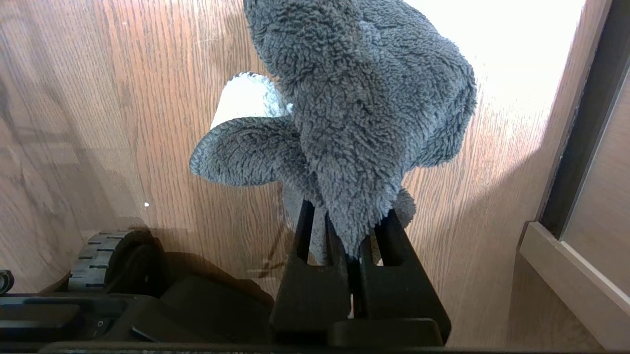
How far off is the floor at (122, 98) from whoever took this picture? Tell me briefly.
43.9cm, roughly.

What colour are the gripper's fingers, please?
Black.

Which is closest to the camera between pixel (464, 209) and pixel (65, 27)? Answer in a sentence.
The closer one is pixel (65, 27).

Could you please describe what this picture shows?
A black gripper is holding a bunched-up, fluffy grey cloth above a wood-grain floor, with a black wheel-like part with a ridged grey tread at the lower left and bright light at the top right.

